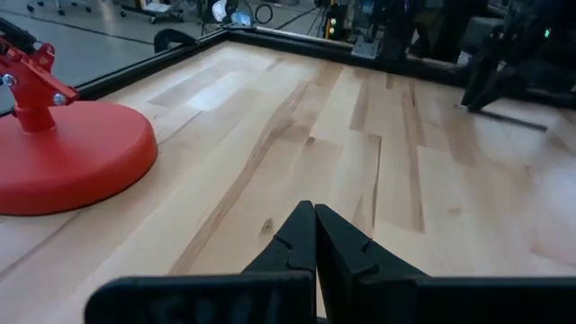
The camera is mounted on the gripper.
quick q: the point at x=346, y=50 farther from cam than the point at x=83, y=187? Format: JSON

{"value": true}

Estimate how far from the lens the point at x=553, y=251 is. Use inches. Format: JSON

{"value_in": 9.8}

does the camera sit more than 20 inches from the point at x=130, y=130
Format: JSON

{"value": false}

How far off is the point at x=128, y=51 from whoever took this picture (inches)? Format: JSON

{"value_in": 109.6}

